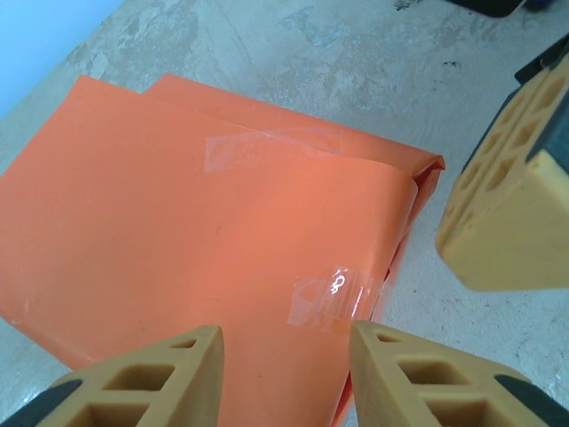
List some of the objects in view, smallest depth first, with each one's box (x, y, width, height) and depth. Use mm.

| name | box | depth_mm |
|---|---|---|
| orange paper package | [0, 76, 444, 351] | 164 |
| blue object | [0, 0, 123, 118] | 366 |

